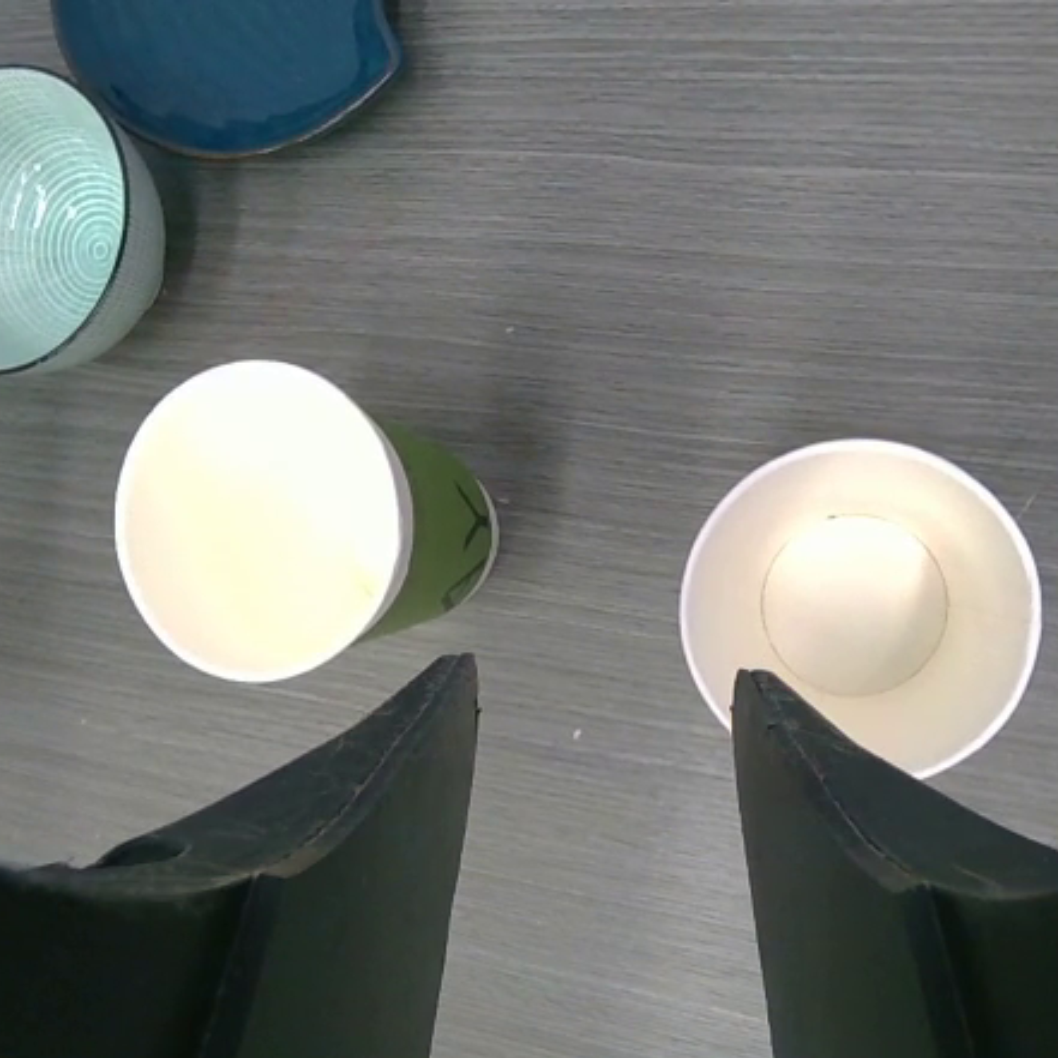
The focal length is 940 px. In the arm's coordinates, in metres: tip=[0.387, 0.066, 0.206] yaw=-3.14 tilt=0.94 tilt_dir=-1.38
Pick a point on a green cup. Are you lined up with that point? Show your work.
Green cup: pixel (291, 529)
Where the gripper would land if lowered straight down: (696, 661)
Error right in the picture ≈ -0.113 m
Error up in the picture ≈ 0.034 m
Picture right, in the arm's axes = (cos(yaw), sin(yaw)) = (cos(-3.14), sin(-3.14)) = (-1.000, -0.002)
Picture up, in the arm's axes = (-sin(yaw), cos(yaw)) = (0.002, -1.000)
Move = error right × picture right + error up × picture up = -0.113 × (-1.000, -0.002) + 0.034 × (0.002, -1.000) = (0.113, -0.034) m
Target = tip + move = (0.387, 0.066) + (0.113, -0.034) = (0.500, 0.032) m
Distance to move = √(0.113² + (-0.034)²) = 0.118 m
Lined up (within 0.02 m)? 0.118 ≥ 0.02, so no
